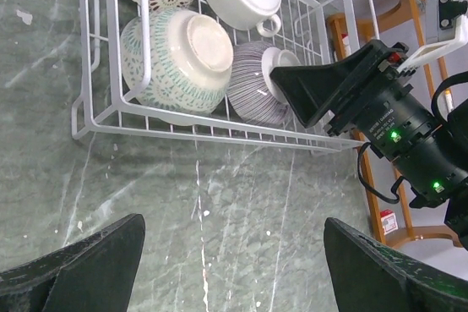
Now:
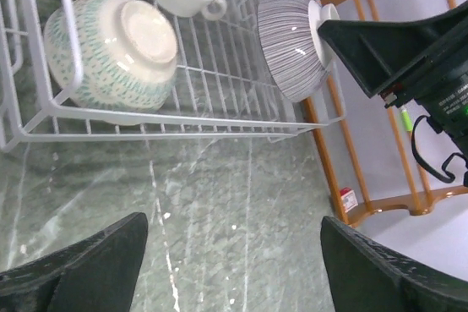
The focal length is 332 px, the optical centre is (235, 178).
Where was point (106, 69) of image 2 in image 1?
[168, 74]
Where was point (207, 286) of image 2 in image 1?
[236, 285]
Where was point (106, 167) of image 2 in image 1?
[158, 162]
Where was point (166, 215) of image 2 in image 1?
[206, 212]
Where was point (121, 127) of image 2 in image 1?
[175, 126]
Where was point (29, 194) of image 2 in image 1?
[90, 178]
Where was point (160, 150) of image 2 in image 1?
[207, 152]
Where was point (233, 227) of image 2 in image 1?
[267, 232]
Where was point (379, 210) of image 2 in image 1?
[421, 237]
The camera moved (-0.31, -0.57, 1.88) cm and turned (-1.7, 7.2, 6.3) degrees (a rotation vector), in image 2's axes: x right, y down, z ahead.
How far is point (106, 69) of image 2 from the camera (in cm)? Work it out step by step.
In image 1: (168, 74)
Lens distortion: small
Corrected for the turn = (168, 74) rotated by (1.7, -7.2, -6.3) degrees = (110, 70)
Disparity in x = 110 - 106 = 4 px, too small to triangulate
Estimated depth ~ 24.9 cm
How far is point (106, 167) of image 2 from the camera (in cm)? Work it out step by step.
In image 1: (158, 162)
Lens distortion: small
Corrected for the turn = (158, 162) rotated by (1.7, -7.2, -6.3) degrees = (110, 163)
Disparity in x = 110 - 106 = 4 px, too small to triangulate
Estimated depth ~ 32.7 cm
